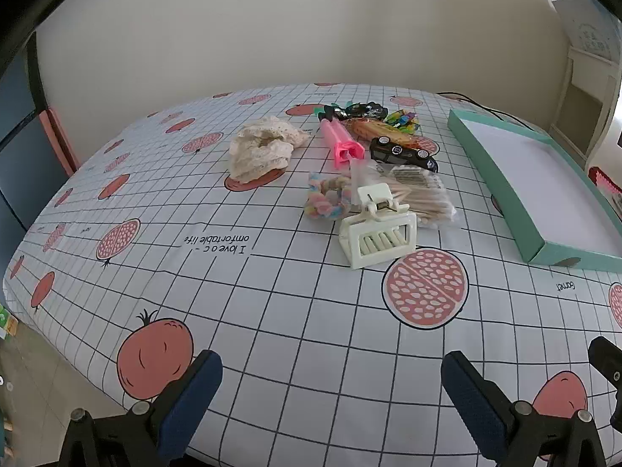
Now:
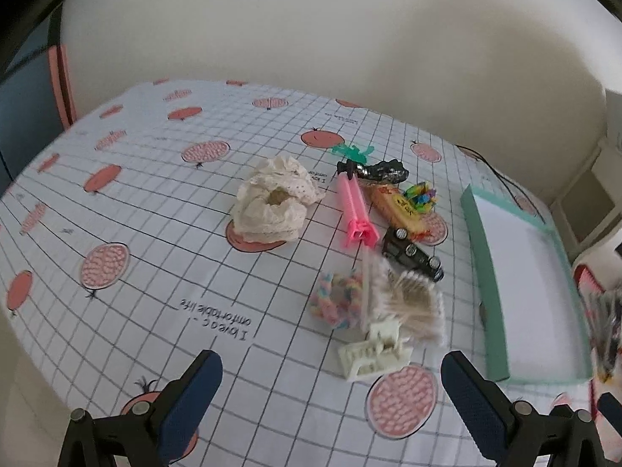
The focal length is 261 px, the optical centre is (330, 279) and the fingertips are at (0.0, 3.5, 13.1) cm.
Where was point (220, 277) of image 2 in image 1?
[220, 213]
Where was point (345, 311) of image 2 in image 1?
[336, 198]
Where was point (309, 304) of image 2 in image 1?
[305, 210]
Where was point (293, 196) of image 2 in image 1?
[277, 137]
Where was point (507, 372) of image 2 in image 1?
[540, 239]
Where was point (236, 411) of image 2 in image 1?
[234, 320]
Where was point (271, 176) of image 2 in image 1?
[255, 125]
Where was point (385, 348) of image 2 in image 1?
[380, 207]
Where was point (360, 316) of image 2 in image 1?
[351, 196]
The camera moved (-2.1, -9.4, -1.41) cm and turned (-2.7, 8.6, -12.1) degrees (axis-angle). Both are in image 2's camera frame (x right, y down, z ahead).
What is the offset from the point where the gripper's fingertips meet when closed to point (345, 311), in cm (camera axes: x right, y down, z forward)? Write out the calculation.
In image 1: (336, 198)
Lens distortion: small
With the camera's turn undone = (336, 198) rotated by (2.7, -8.6, 12.1) degrees = (315, 183)
Shift in y = 183 − 311 = -128 px
Pixels from centre = 183 − 279 = -96 px
Depth = (focal length × move down − pixels from centre × move ahead) ÷ shift = (261 × (-9.4) − (-96) × (-1.41)) ÷ (-128) = (-2453.4 − 135.36) ÷ (-128) = -2588.76 ÷ (-128) = 20.2 cm
Right of the camera = (x − centre x) × depth ÷ focal length = (345 − 330) × 20.2 ÷ 261 = 1.2 cm
Down from the camera = (y − centre y) × depth ÷ focal length = (311 − 279) × 20.2 ÷ 261 = 2.5 cm
From the fingertips = (right, down, depth) − fingertips = (1.2, 2.5, 20.2) − (0.0, 3.5, 13.1) = (1.2, -1.0, 7.1) cm
If I closed now, would that point be between the fingertips? no
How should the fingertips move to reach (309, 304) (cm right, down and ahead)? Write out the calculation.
In image 1: (305, 210)
Lens distortion: small
With the camera's turn undone = (305, 210) rotated by (2.7, -8.6, 12.1) degrees = (281, 187)
Shift in y = 187 − 304 = -117 px
Pixels from centre = 187 − 279 = -92 px
Depth = (focal length × move down − pixels from centre × move ahead) ÷ shift = (261 × (-9.4) − (-92) × (-1.41)) ÷ (-117) = (-2453.4 − 129.72) ÷ (-117) = -2583.12 ÷ (-117) = 22.1 cm
Right of the camera = (x − centre x) × depth ÷ focal length = (309 − 330) × 22.1 ÷ 261 = -1.8 cm
Down from the camera = (y − centre y) × depth ÷ focal length = (304 − 279) × 22.1 ÷ 261 = 2.1 cm
From the fingertips = (right, down, depth) − fingertips = (-1.8, 2.1, 22.1) − (0.0, 3.5, 13.1) = (-1.8, -1.4, 9.0) cm
If I closed now, would that point be between the fingertips? no
